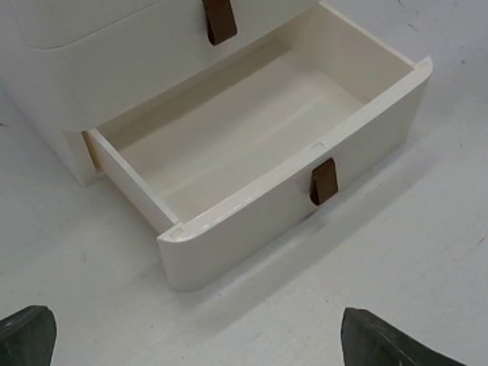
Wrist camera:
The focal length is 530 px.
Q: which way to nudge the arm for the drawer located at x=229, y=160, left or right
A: Compared with the jaws, the drawer located at x=229, y=160 is off to the right.
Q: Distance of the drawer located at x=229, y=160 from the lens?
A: The z-distance from the camera to the drawer located at x=229, y=160 is 477 millimetres.
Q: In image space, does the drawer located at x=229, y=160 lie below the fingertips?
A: No.
